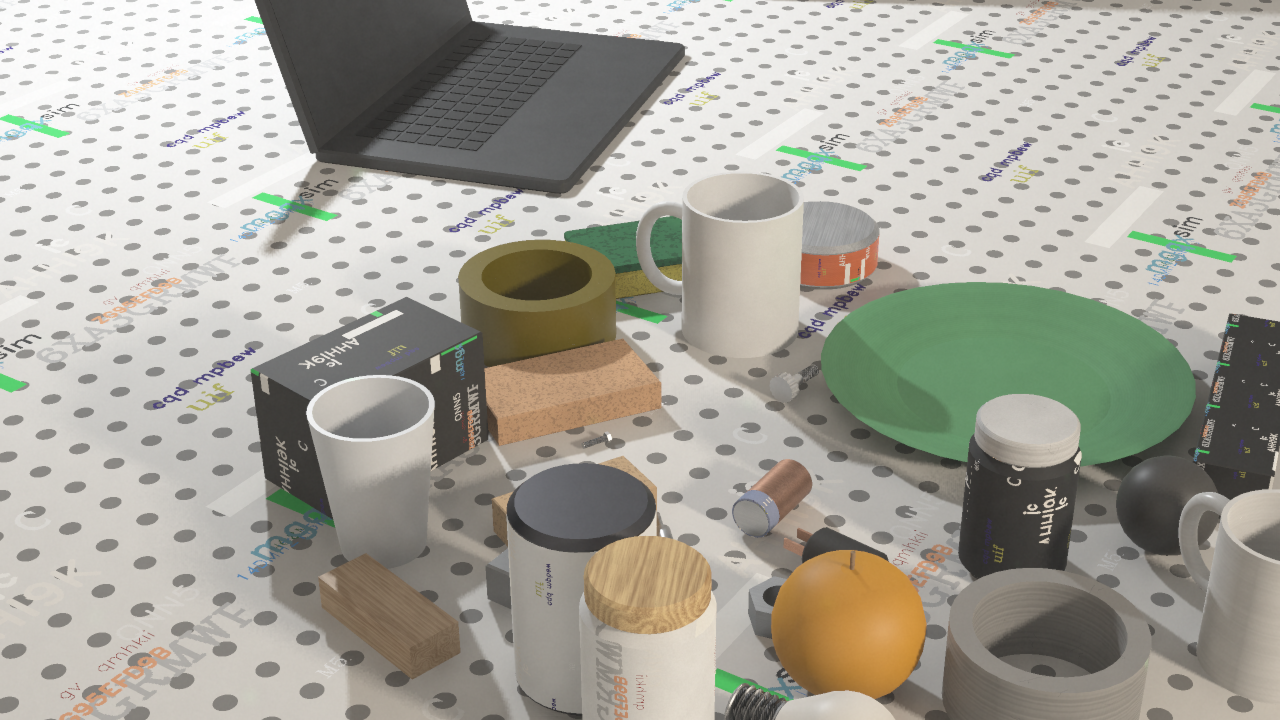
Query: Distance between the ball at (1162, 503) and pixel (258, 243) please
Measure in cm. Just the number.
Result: 72.1
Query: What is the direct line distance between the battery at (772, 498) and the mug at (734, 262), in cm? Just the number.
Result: 21.0
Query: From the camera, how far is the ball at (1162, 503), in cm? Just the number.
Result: 99.5
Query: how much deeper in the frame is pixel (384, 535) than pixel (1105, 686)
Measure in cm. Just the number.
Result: 15.0
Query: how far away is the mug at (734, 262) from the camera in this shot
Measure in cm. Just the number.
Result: 119.0
